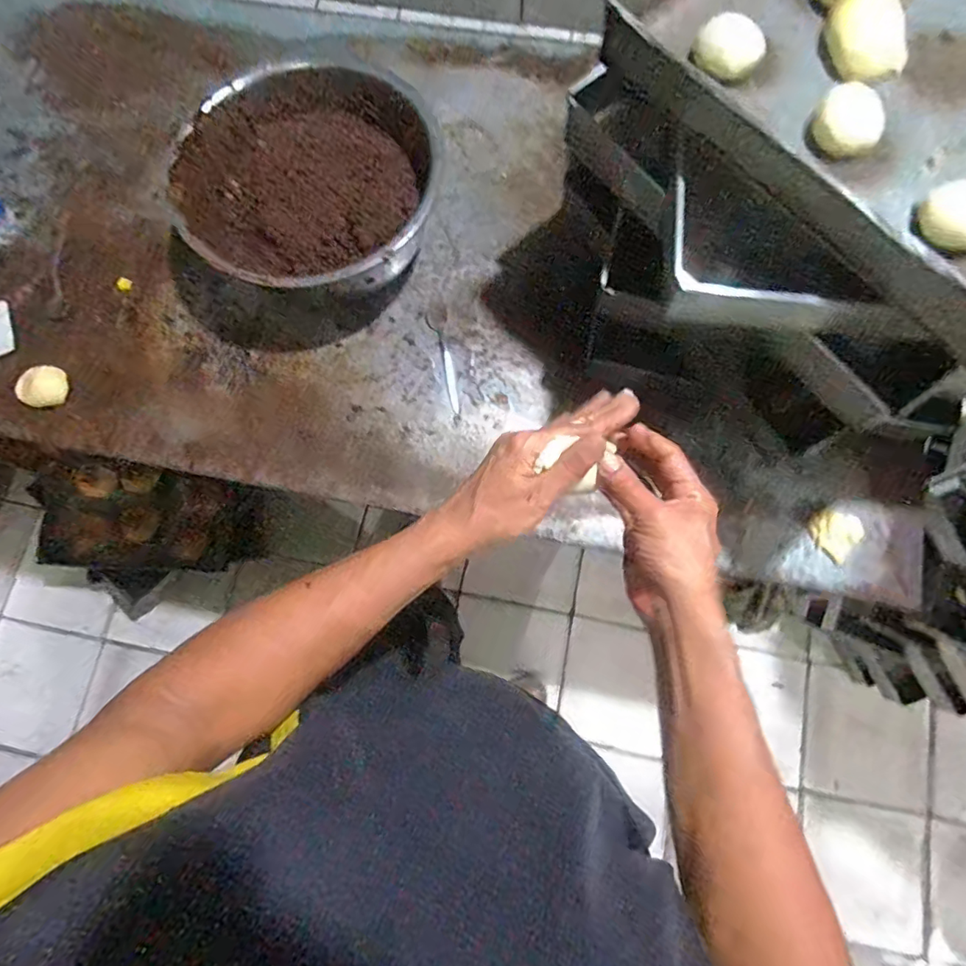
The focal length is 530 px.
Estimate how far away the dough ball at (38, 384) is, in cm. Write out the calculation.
Edges: (14, 387), (70, 387)
Actual size ≈ 7.8 cm
Apparent size = 70 - 14 = 56 px
Depth = focal length × actual size / apparent size = 530 × 7.8 / 56 = 73.8 cm
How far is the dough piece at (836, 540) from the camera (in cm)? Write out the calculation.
Edges: (815, 516), (855, 549)
Actual size ≈ 6.5 cm
Apparent size = √((855 - 815)² + (549 - 516)²) = 52 px
Depth = focal length × actual size / apparent size = 530 × 6.5 / 52 = 66.2 cm
